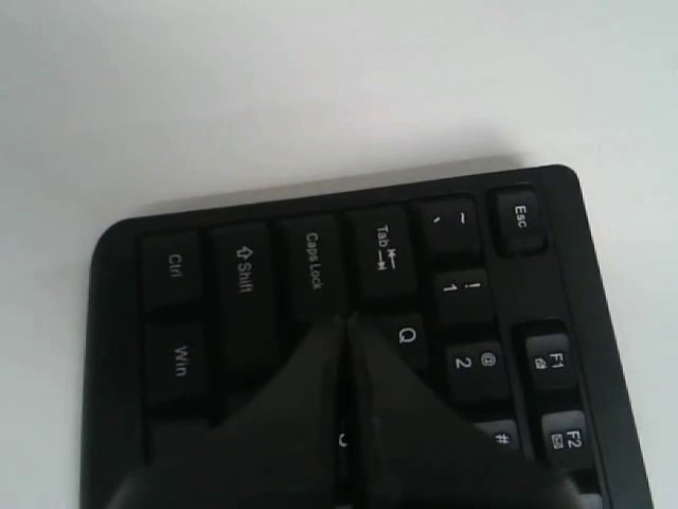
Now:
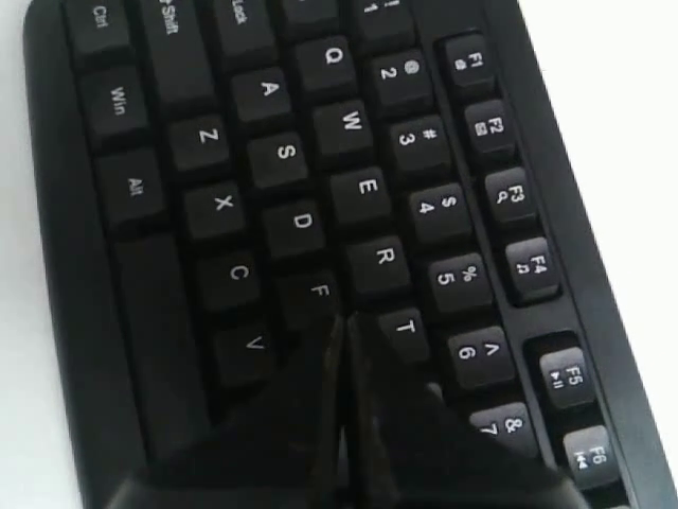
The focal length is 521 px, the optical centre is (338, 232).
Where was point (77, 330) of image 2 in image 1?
out of view
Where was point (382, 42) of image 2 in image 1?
[461, 328]
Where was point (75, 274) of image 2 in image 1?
out of view
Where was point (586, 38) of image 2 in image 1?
[670, 319]
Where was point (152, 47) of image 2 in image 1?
[223, 305]
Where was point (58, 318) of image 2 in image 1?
out of view
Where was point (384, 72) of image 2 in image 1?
[460, 362]
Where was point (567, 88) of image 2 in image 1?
[647, 373]
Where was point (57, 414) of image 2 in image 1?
out of view
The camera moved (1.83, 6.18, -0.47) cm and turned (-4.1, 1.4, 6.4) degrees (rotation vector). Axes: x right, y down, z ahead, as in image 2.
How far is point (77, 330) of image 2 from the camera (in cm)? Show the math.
Match in image 1: out of view, so can't triangulate
Depth by eye ≈ 13.3 cm
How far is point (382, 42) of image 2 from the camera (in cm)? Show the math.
Match in image 1: (461, 328)
Lens distortion: small
With the camera's turn undone = (461, 328) rotated by (4.1, -1.4, -6.4) degrees = (454, 276)
Disparity in y = 276 − 42 = 234 px
Pixels from centre = 276 − 232 = 44 px
Depth = (focal length × move down − pixels from centre × move ahead) ÷ disparity = (521 × 6.18 − 44 × (-0.47)) ÷ 234 = (3219.78 − (-20.68)) ÷ 234 = 3240.46 ÷ 234 = 13.8 cm
